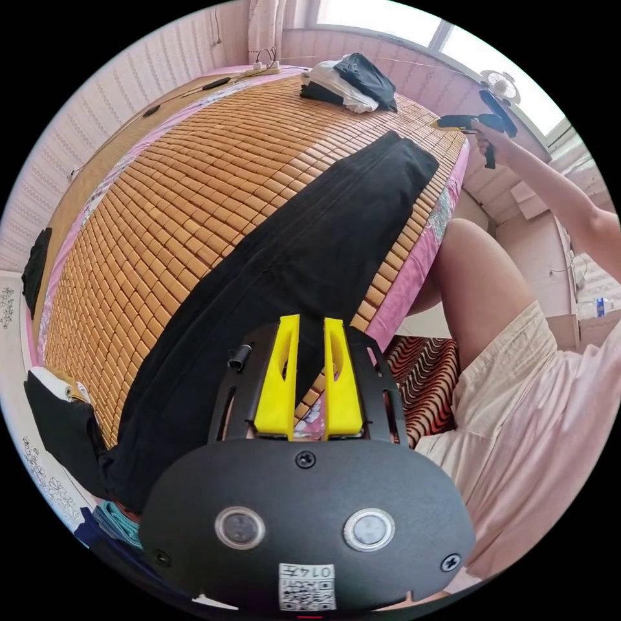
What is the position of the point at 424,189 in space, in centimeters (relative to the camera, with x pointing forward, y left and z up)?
(31.6, -26.2, 29.9)

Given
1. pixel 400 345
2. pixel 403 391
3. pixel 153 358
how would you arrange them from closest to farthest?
pixel 153 358, pixel 403 391, pixel 400 345

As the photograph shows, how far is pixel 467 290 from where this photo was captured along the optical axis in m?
0.28

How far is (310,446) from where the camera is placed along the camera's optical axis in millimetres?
49

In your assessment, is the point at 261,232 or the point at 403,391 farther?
the point at 403,391

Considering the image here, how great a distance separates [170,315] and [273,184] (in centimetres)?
30.2

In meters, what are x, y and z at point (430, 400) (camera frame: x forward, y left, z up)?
(0.276, -0.220, -0.155)

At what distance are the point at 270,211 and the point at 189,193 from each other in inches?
8.13

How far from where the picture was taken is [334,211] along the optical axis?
0.921 ft

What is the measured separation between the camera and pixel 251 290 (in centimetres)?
25.3

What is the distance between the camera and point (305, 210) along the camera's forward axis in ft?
0.92

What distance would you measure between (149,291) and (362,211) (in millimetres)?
415

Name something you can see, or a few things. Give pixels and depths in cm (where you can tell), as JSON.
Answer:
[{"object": "folded black garment", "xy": [61, 420]}, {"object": "striped cushion", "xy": [420, 381], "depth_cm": 31.9}, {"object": "black jeans", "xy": [285, 259], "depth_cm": 26.3}, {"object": "bamboo mat", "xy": [194, 168]}]

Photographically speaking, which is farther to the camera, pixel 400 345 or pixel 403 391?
pixel 400 345

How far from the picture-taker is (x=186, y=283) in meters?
0.26

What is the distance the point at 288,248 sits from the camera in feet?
0.87

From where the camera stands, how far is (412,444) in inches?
10.30

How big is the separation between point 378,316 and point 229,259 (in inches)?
9.83
